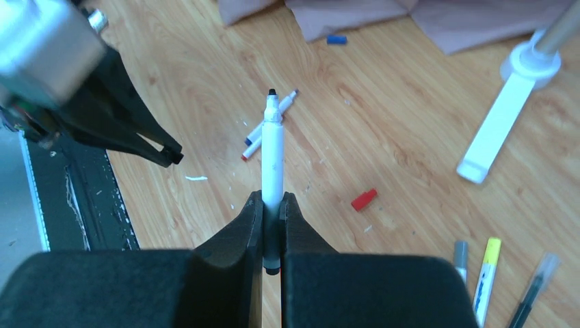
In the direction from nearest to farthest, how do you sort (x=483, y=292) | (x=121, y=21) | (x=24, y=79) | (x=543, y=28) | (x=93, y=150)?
(x=24, y=79)
(x=483, y=292)
(x=543, y=28)
(x=93, y=150)
(x=121, y=21)

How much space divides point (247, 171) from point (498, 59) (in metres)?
0.39

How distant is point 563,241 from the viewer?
1.040 feet

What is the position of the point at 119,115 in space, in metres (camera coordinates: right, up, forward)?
(-0.124, 0.035, 0.216)

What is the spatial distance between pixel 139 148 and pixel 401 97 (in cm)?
34.0

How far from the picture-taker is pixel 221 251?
3.00 inches

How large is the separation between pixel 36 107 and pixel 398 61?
0.42 meters

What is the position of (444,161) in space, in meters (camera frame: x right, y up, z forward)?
(0.198, 0.001, 0.370)

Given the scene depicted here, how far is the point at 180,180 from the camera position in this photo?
1.387 feet

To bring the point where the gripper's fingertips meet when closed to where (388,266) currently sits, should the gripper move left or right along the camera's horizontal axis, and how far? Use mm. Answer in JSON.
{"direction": "right", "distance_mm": 17}

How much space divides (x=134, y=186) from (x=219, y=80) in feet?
0.68

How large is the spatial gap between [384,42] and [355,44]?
0.04 meters

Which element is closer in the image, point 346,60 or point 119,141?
point 119,141

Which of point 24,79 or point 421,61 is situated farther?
point 421,61

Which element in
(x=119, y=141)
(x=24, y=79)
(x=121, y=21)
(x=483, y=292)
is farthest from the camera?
(x=121, y=21)

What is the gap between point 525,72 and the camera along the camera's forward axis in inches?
14.44

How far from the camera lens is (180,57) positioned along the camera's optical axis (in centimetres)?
51.1

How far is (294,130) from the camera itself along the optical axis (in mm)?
422

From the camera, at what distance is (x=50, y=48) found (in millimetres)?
123

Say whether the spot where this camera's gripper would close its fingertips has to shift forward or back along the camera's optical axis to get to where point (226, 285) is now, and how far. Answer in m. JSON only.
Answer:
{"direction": "back", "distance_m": 0.102}

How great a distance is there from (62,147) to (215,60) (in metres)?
0.29

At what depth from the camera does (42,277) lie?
0.104 feet

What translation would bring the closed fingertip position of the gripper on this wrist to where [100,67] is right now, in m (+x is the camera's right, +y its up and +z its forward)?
(-0.108, 0.077, 0.029)

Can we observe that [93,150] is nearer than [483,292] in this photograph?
No

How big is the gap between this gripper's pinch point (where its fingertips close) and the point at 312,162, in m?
0.25

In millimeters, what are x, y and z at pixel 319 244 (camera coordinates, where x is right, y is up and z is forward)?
(9, -23, 82)

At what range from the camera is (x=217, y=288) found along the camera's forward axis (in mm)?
47
